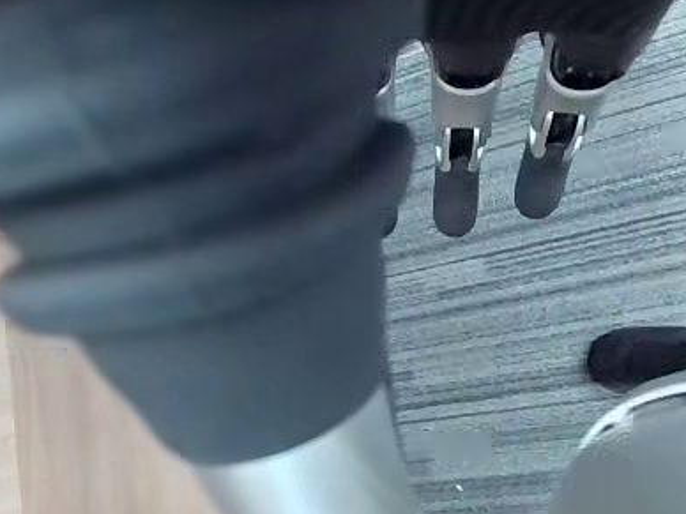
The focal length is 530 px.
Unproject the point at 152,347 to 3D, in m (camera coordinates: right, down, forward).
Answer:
(-0.020, 0.010, 0.059)

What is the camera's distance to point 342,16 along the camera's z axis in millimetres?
49

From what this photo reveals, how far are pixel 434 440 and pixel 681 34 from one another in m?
0.51

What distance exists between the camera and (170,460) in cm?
66.2

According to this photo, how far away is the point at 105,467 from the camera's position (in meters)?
0.69

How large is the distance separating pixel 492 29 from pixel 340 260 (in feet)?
0.10

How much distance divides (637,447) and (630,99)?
533 millimetres

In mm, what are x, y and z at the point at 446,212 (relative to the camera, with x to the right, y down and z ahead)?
(42, -18, 224)

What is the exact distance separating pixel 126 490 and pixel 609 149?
0.70 meters

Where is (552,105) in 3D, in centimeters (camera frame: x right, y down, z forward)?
(5.6, -4.1, 14.9)

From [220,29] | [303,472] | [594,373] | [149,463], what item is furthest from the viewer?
[149,463]

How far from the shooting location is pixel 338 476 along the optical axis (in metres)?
0.07

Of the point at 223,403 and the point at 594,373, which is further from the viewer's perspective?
the point at 594,373

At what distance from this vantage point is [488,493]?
0.57m

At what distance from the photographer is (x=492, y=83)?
147 mm

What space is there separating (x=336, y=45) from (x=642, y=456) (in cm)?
14.5

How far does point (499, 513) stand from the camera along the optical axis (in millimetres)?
557

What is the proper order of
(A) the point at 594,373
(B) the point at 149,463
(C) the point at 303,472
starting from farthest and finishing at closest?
(B) the point at 149,463
(A) the point at 594,373
(C) the point at 303,472

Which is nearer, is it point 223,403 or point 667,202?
point 223,403

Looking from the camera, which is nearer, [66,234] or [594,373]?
[66,234]

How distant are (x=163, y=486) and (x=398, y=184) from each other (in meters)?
0.70

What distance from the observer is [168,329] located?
5.7cm

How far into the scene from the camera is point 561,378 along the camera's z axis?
55.7 cm
